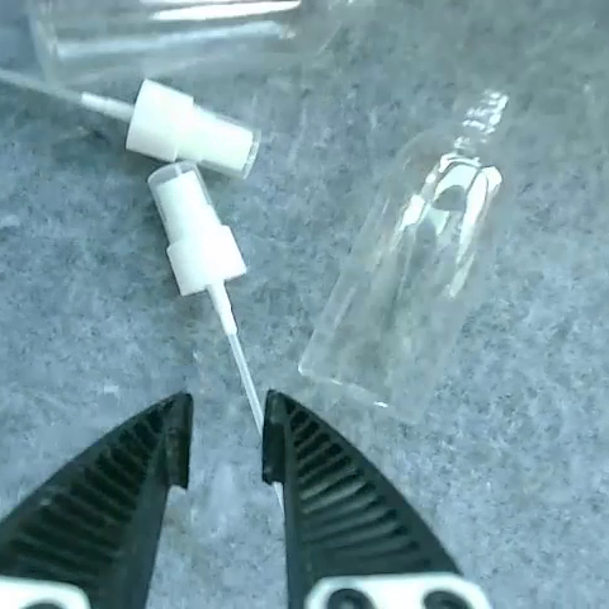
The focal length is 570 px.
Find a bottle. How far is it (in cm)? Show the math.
Pixel: (405, 292)
Endpoints: (357, 400), (496, 91)
Apparent span = √((496 - 357)² + (400 - 91)²) = 339 px
True span ≈ 12.7 cm
Distance from the camera = focal length · true span / apparent span = 570 · 12.7 / 339 = 21.4 cm
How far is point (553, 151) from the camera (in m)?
0.217
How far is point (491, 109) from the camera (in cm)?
21.4
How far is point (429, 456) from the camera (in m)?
0.207
